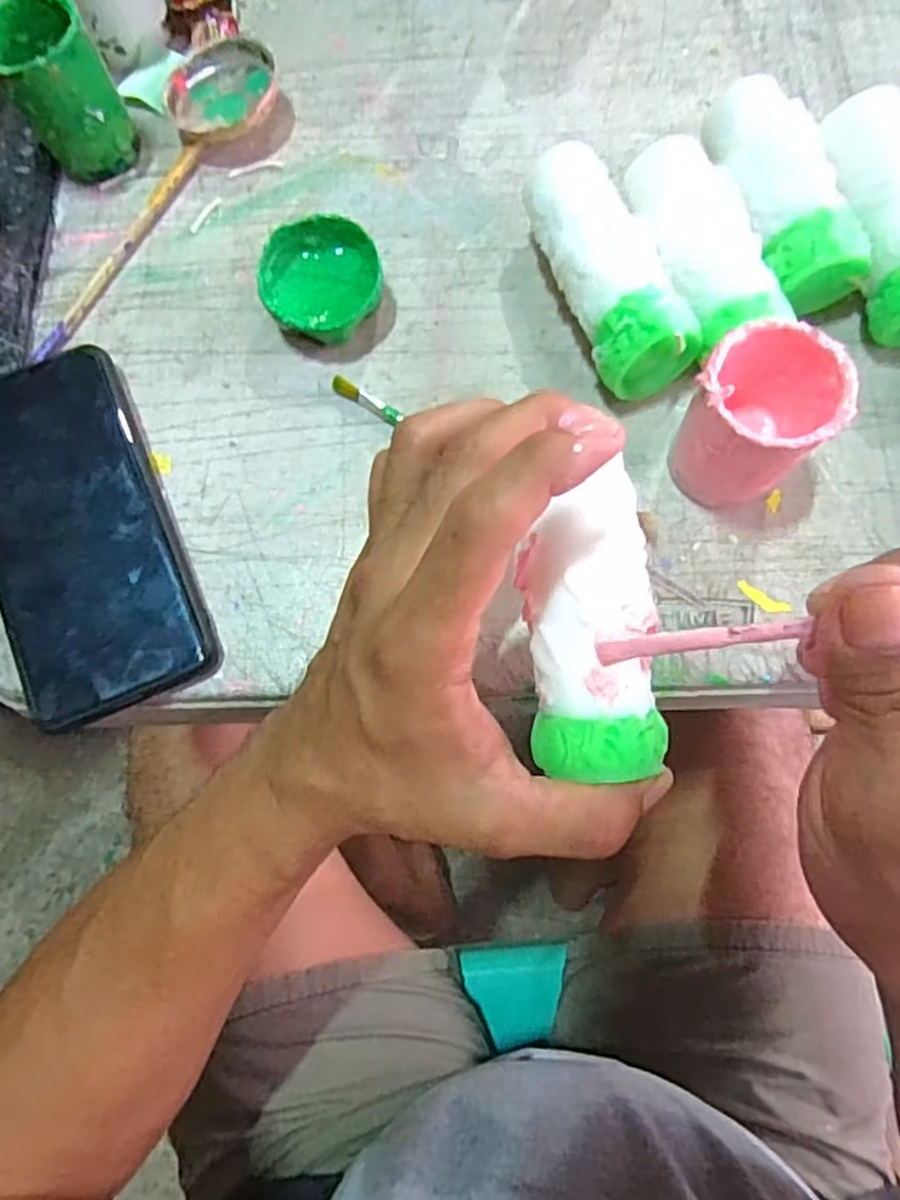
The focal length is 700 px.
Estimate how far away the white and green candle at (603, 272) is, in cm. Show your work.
Edge pixels: (548, 149), (666, 387)
Actual span ~ 11.7 cm
Apparent span = sqrt((666 - 548)**2 + (387 - 149)**2) = 266 px
Distance from the camera = focal length * actual span / apparent span = 700 * 11.7 / 266 = 30.8 cm
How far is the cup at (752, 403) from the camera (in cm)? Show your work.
Edge pixels: (673, 482), (838, 342)
Actual span ~ 8.4 cm
Apparent span = sqrt((838 - 673)**2 + (482 - 342)**2) = 216 px
Distance from the camera = focal length * actual span / apparent span = 700 * 8.4 / 216 = 27.2 cm
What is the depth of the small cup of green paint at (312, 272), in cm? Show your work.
Edge pixels: (320, 214), (320, 345)
Actual span ~ 6.0 cm
Apparent span = 345 - 214 = 131 px
Distance from the camera = focal length * actual span / apparent span = 700 * 6.0 / 131 = 32.1 cm
